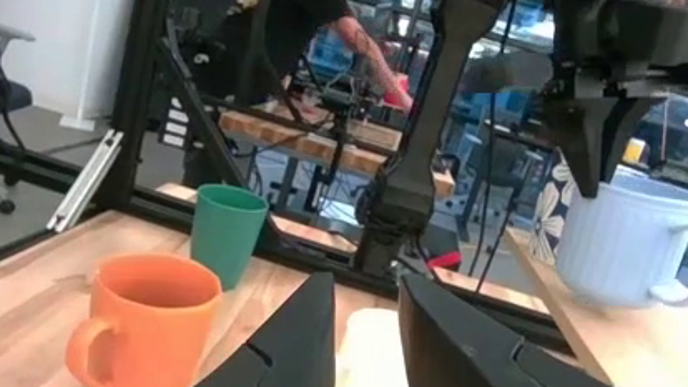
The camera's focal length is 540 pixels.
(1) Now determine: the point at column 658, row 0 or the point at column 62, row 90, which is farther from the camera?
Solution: the point at column 62, row 90
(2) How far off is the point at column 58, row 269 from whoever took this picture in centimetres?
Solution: 53.1 cm
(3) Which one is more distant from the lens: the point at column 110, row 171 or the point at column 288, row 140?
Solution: the point at column 288, row 140
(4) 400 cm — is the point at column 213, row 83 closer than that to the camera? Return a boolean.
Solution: true
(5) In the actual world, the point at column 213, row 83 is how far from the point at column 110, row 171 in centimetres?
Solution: 125.9 cm
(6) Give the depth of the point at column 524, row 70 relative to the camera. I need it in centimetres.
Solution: 34.9 cm
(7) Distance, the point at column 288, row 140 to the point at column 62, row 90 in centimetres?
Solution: 268.7 cm
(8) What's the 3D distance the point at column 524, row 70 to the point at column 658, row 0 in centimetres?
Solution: 9.7 cm
